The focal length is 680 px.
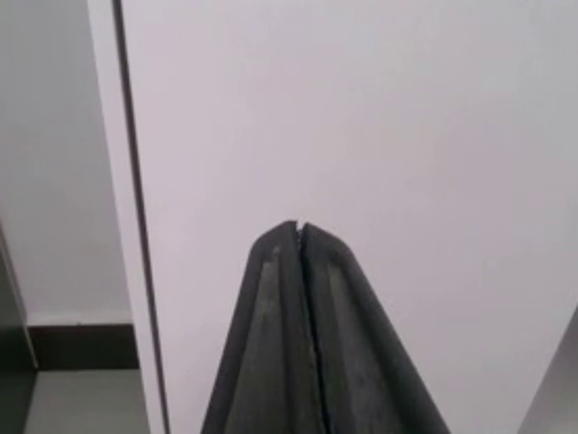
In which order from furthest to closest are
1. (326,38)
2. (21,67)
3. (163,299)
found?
(21,67) > (163,299) > (326,38)

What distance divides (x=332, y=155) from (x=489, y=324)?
158 mm

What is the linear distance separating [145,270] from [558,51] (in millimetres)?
207

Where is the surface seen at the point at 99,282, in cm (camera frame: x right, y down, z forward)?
(-20.6, 7.1, 72.5)

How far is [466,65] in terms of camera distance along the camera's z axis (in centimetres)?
29.2

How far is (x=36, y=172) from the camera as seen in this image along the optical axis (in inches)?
24.92

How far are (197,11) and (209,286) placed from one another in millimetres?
143

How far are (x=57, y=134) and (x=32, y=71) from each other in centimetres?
6.2

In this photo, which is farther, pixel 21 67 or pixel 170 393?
pixel 21 67

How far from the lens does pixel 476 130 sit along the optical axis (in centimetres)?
31.3

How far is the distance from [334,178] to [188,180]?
2.61 inches

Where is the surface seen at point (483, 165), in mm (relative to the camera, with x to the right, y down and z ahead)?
(87, -23, 326)

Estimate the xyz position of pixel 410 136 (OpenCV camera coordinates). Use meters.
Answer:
(0.051, -0.034, 0.309)

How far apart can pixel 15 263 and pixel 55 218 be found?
0.253 ft

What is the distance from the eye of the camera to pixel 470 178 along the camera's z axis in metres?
0.33

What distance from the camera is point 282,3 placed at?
0.26m

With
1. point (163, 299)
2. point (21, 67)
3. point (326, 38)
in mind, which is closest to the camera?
point (326, 38)

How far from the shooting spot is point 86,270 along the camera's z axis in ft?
2.34

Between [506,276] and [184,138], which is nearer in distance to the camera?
[184,138]

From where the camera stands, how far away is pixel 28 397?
0.73 m

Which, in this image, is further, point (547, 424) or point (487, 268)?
point (547, 424)

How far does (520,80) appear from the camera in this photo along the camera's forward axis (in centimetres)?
30.0

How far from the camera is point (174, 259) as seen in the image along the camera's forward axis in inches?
13.16
